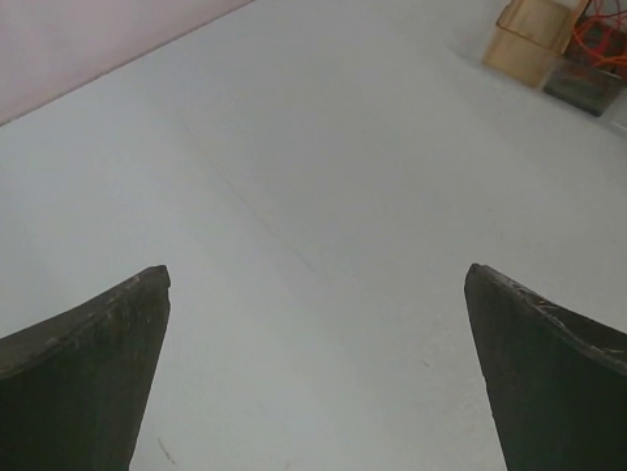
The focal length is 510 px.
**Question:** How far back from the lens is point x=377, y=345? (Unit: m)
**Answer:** Depth: 0.480 m.

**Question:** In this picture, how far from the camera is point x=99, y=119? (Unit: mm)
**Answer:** It's about 560 mm away.

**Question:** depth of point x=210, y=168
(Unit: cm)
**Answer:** 54.2 cm.

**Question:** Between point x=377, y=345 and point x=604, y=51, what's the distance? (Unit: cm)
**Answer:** 45.8 cm

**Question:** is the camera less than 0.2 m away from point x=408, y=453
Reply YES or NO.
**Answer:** NO

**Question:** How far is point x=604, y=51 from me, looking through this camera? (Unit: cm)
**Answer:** Approximately 60.3 cm.

